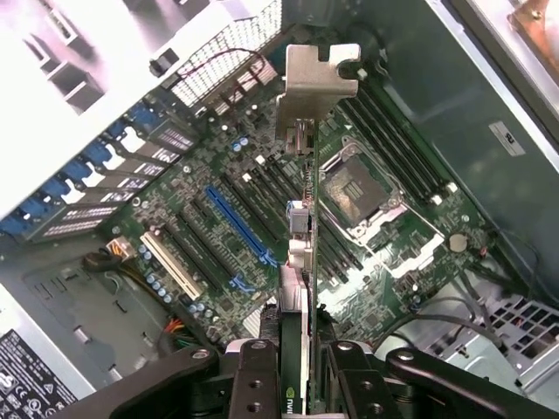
### For my depth test, please say which of the surface at 23,291 and the surface at 64,85 is the farther object.
Depth comparison of the surface at 23,291 and the surface at 64,85: the farther is the surface at 64,85.

### For my depth test, please say which of the surface at 479,105 and the surface at 24,173 is the farther object.
Depth comparison of the surface at 479,105 and the surface at 24,173: the farther is the surface at 479,105.

### Are the camera and the surface at 334,118 separated by more than 200 mm? Return a boolean.
True

### Measure how far the surface at 23,291 and the surface at 423,225 are from each other. Answer in millimetres.
The surface at 23,291 and the surface at 423,225 are 357 mm apart.

### Need depth of the surface at 220,129 from the camera. Answer in millimetres.
The surface at 220,129 appears at a camera distance of 359 mm.

### Please give distance of the surface at 24,173 from the surface at 64,85. Answer in millimetres.
The surface at 24,173 and the surface at 64,85 are 171 mm apart.

